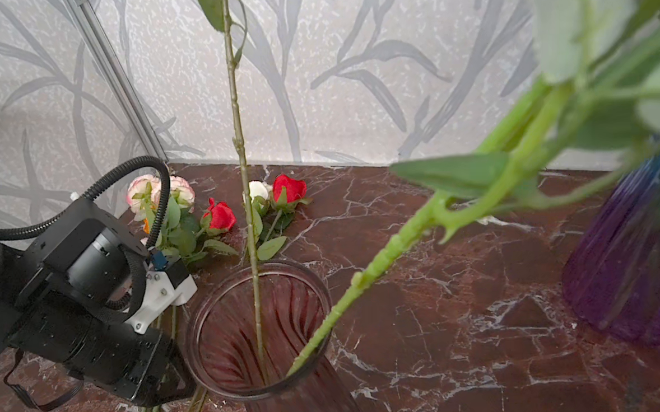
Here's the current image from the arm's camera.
Camera-to-point at [71, 261] range? Use mm. Roughly is fine. Leave out the unit. Answer: 253
Camera-to-point at [510, 374] range? Use mm. Roughly is fine. Leave out the unit. Answer: 406
Camera-to-point at [316, 195] range? Use mm. Roughly is fine. Leave out the unit. Answer: 670
Camera-to-point at [8, 296] range? Use mm. Roughly is fine. Leave out the unit. Answer: 224
Camera-to-point at [524, 245] range? Use mm. Roughly is fine. Leave out the unit. Answer: 522
Camera-to-point at [535, 399] range? Use mm. Roughly is fine. Leave out the unit. Answer: 387
What distance separates the point at [160, 28] from the camera? Use mm. Roughly is fine. Leave out the unit. Answer: 707
Estimate the real-world distance between the point at [71, 261] and the point at [510, 374]. Use mm. Roughly is fine. Leave out the unit. Answer: 415
